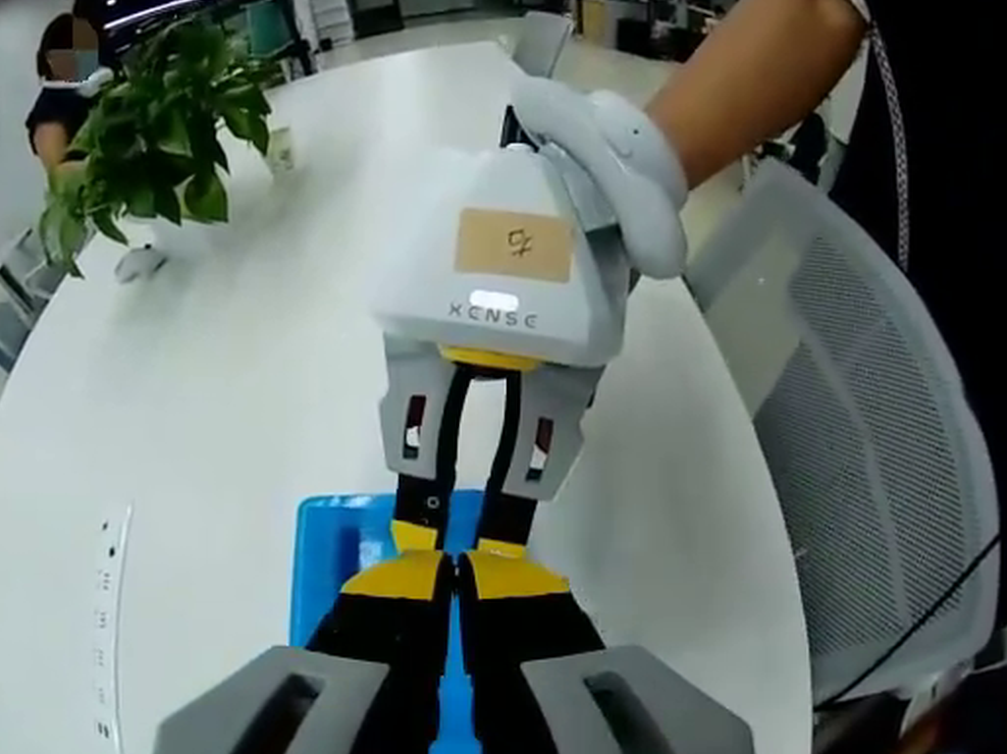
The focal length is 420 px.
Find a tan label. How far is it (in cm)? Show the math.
Location: (497, 244)
Endpoints: (457, 238), (573, 251)
Size in pixels = sqrt((573 - 457)**2 + (251 - 238)**2) = 117 px
Actual size ~ 2.6 cm
Distance = focal length * actual size / size in pixels = 420 * 2.6 / 117 = 9.3 cm
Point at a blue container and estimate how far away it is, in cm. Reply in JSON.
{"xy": [340, 531], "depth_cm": 26.7}
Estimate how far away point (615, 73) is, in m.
2.96
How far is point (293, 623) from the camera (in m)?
0.19
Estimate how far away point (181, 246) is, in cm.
55.7
